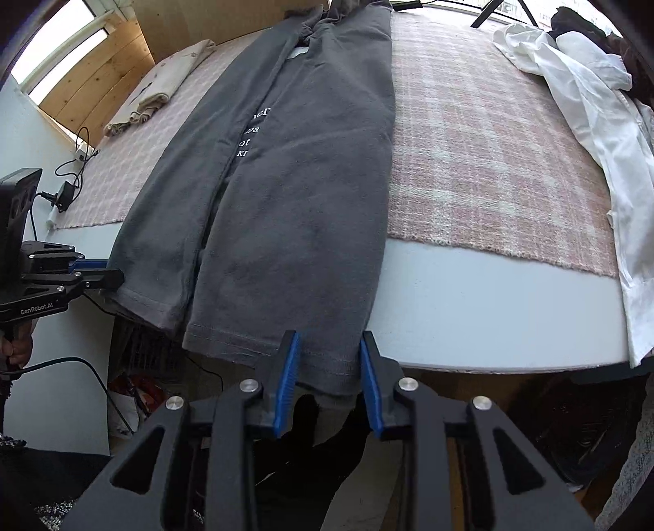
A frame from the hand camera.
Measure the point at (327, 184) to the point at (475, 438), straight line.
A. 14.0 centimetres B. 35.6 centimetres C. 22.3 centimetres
A
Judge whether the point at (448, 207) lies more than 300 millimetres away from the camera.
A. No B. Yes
A
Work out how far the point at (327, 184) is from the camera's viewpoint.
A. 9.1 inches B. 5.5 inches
B
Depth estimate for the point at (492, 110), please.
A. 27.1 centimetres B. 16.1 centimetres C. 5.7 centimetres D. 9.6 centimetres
B
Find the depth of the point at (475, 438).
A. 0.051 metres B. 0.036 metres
A
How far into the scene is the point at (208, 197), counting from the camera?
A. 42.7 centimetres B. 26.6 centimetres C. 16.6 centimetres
C
